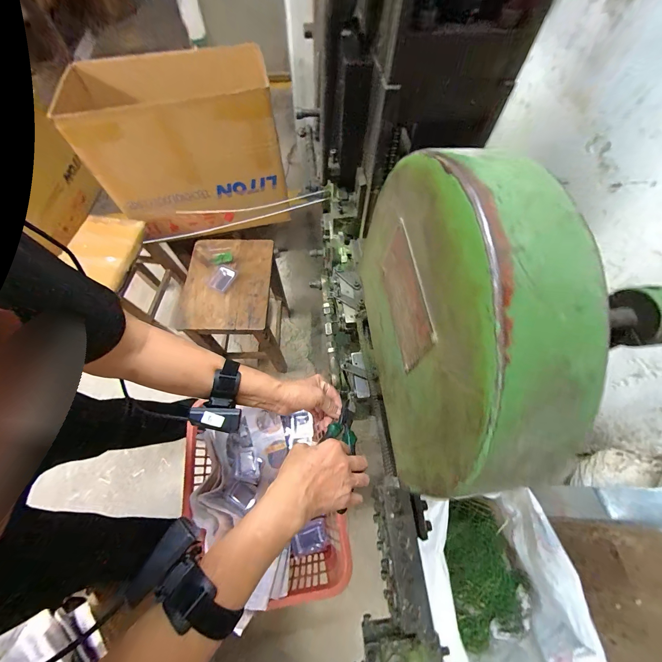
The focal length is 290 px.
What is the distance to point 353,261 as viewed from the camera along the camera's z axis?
0.605 metres

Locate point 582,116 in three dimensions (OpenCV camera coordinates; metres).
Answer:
(0.641, -0.547, 0.733)

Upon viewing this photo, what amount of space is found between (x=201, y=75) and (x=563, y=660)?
1881 mm

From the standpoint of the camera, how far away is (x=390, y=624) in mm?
366

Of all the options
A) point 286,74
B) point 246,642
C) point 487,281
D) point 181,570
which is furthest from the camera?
point 286,74

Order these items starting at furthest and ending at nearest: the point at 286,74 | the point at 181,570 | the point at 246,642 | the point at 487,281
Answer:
the point at 286,74 → the point at 246,642 → the point at 181,570 → the point at 487,281

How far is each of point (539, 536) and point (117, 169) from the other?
5.017 ft

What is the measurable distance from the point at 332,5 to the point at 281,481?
0.666 metres

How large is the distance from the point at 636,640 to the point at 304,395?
2.823 feet

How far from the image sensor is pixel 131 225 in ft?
3.204

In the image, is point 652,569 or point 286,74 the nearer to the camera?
point 652,569

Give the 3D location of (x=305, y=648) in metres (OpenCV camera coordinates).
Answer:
(-0.079, 0.982, 0.887)

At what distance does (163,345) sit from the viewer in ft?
1.249

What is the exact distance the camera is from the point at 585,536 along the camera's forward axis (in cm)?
67.4

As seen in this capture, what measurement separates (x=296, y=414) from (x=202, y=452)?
11.10 inches

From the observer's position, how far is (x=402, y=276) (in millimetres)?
285

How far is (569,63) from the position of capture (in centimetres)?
74.4

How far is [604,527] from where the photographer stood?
0.645m

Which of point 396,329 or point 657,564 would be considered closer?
point 396,329

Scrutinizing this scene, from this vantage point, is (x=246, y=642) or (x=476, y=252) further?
(x=246, y=642)

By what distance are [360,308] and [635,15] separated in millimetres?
848

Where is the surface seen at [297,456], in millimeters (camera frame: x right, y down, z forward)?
(-41, 153, 349)

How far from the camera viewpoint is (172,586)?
0.263 meters
